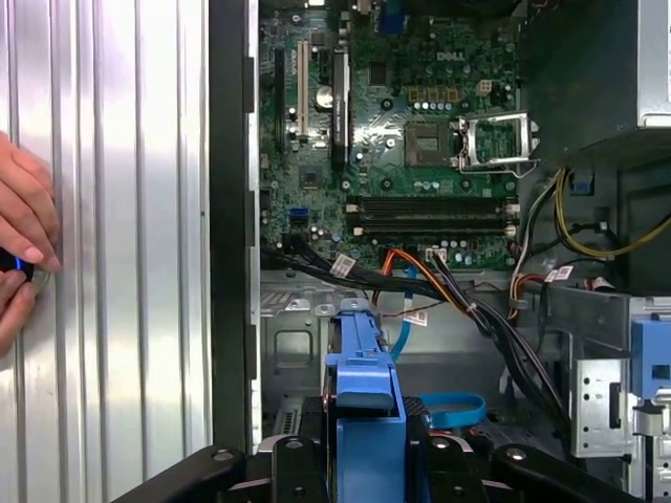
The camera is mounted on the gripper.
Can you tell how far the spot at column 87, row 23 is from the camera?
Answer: 39.9 centimetres
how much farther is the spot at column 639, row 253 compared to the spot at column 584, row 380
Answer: 12.6 centimetres
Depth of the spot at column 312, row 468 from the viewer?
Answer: 9.9 centimetres
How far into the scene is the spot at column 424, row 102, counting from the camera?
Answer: 39.2 centimetres
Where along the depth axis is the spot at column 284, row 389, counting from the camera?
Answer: 40.3 centimetres
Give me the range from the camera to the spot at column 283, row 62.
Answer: 38.0 centimetres
